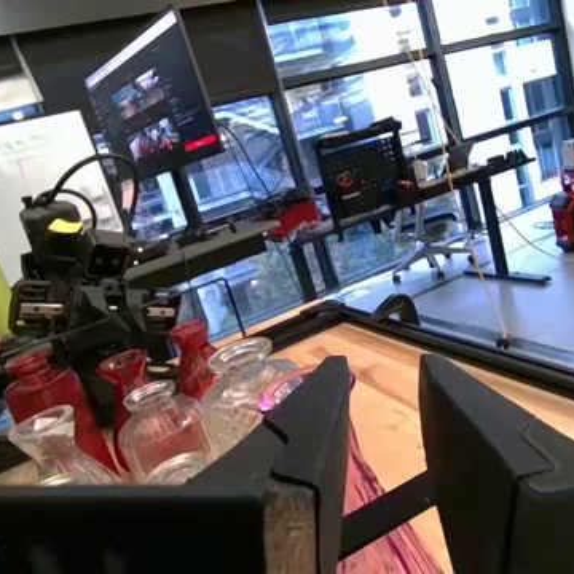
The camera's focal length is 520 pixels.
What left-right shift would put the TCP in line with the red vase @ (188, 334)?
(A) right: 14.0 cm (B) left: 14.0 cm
B
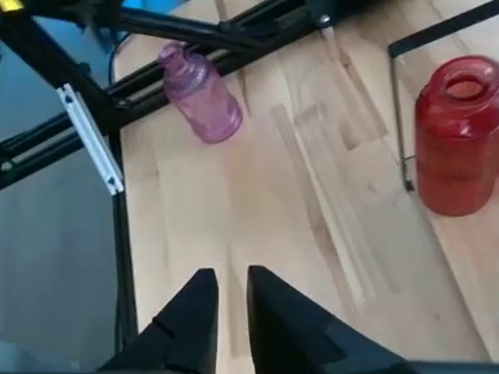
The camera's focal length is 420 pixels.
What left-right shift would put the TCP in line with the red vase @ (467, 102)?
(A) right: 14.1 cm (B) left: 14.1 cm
A
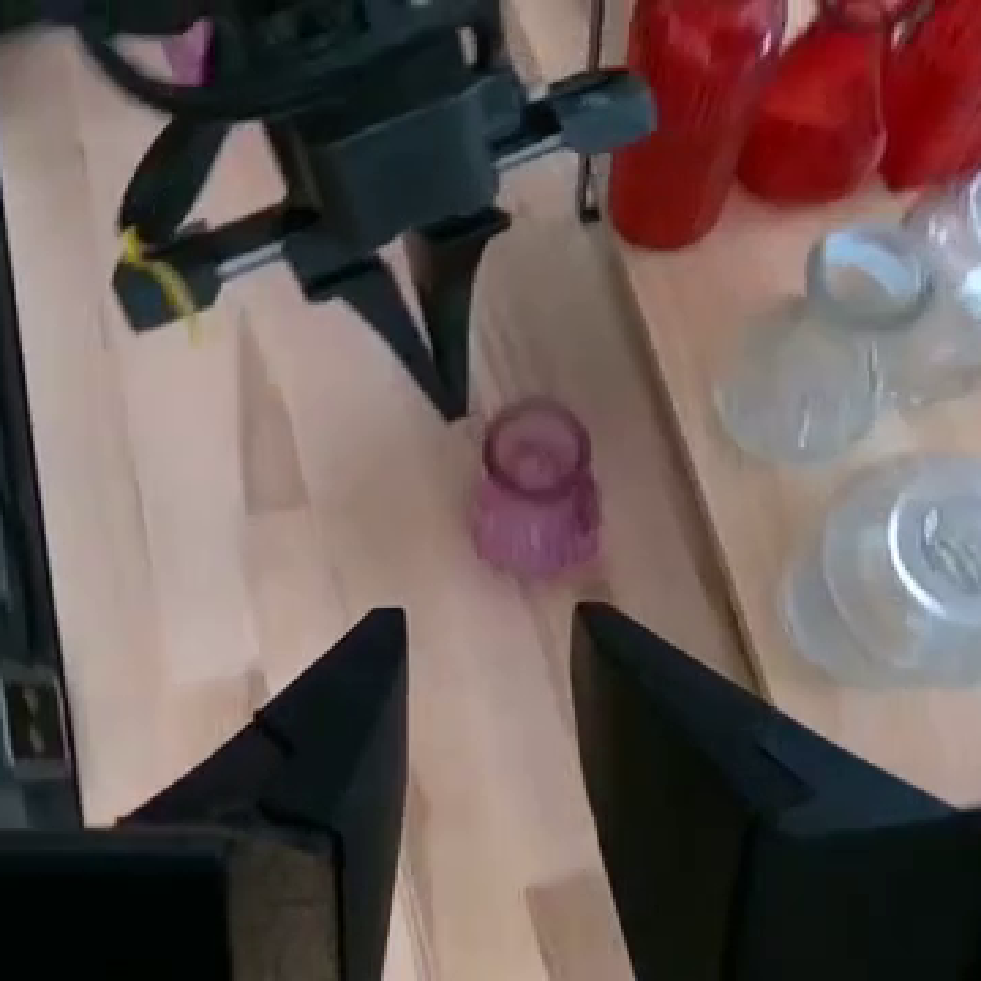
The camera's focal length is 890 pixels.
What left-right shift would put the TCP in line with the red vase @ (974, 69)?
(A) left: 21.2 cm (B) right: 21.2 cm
B
